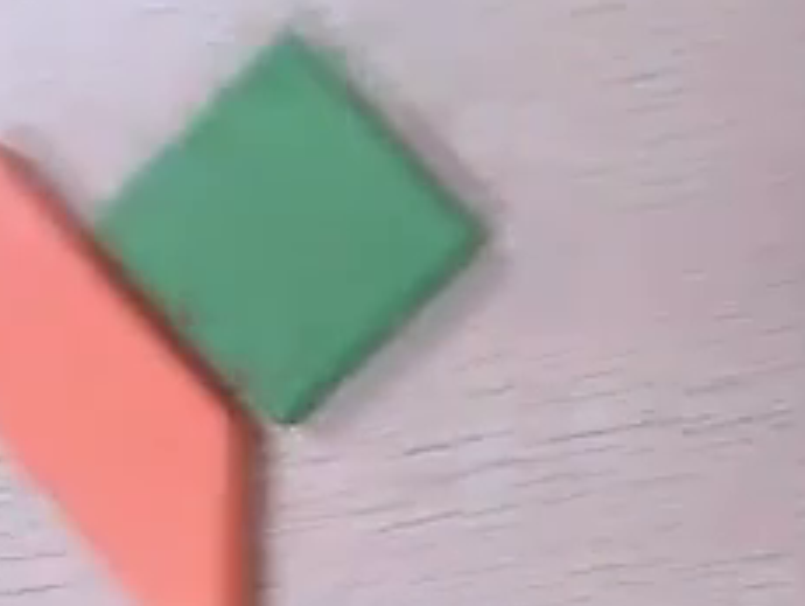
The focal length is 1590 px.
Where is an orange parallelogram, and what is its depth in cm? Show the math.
Position in the image: (113, 404)
Edges: (27, 477), (184, 343)
Apparent span = sqrt((184 - 27)**2 + (477 - 343)**2) = 206 px
Actual span ~ 2.7 cm
Distance = focal length * actual span / apparent span = 1590 * 2.7 / 206 = 20.8 cm
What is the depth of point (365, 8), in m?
0.199
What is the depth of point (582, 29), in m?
0.196
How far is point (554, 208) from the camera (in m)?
0.199
